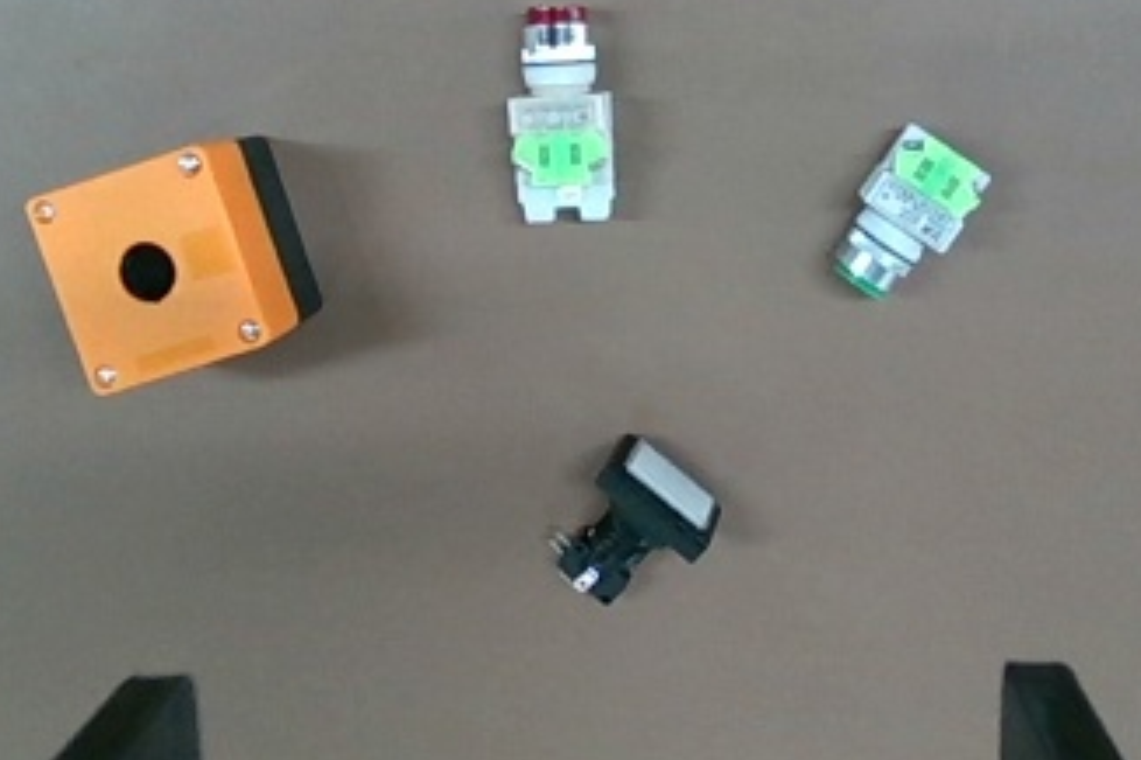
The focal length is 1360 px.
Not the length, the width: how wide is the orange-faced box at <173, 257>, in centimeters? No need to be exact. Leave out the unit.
9
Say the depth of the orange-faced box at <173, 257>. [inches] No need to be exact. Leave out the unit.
19
